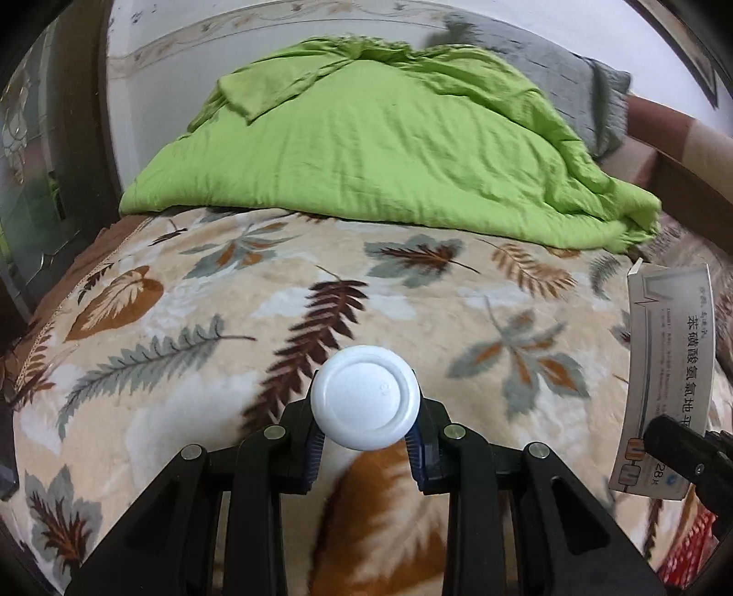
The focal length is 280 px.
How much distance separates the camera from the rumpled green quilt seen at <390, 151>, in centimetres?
45.5 cm

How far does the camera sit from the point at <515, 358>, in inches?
9.8 in

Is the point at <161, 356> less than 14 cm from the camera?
no

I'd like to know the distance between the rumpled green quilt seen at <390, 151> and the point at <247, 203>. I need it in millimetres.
269 mm

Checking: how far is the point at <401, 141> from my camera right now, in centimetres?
46.7 cm

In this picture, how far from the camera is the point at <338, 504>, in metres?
0.143 m

